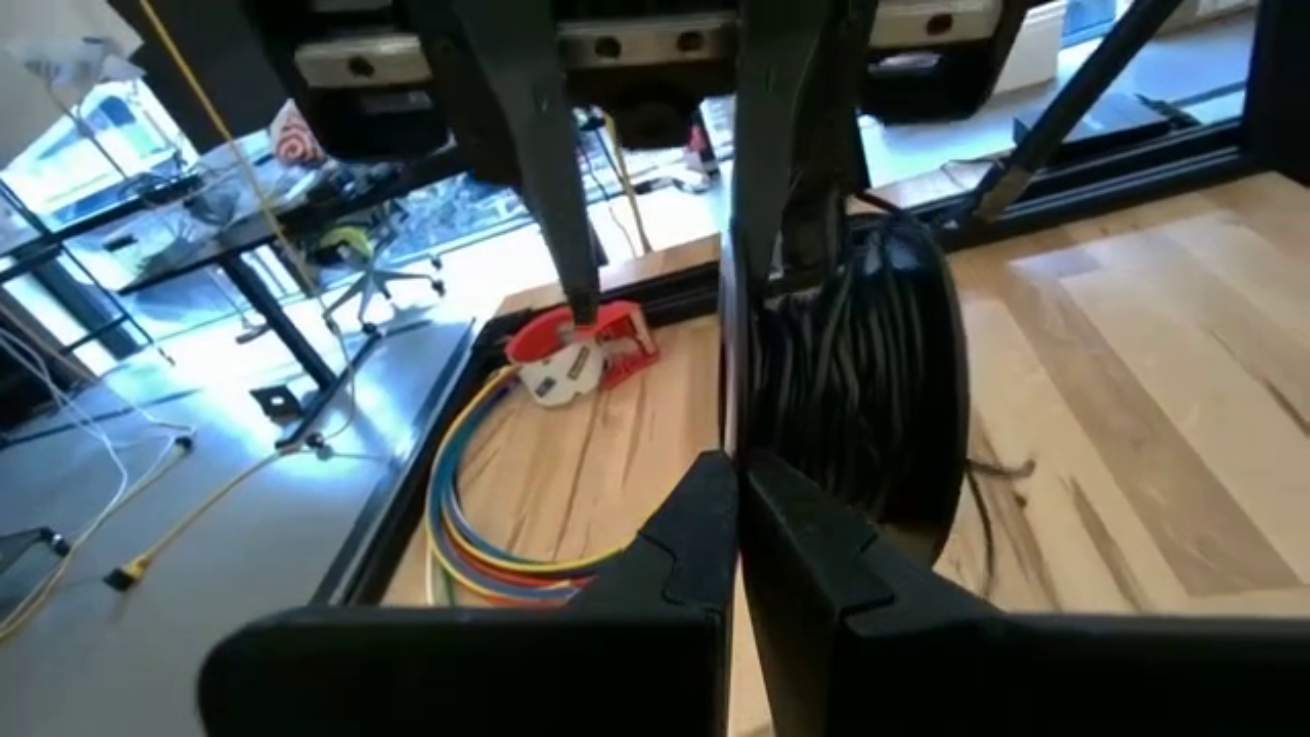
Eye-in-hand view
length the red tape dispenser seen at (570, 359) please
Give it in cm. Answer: 12.2 centimeters
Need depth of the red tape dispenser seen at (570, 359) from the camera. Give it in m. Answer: 0.593 meters
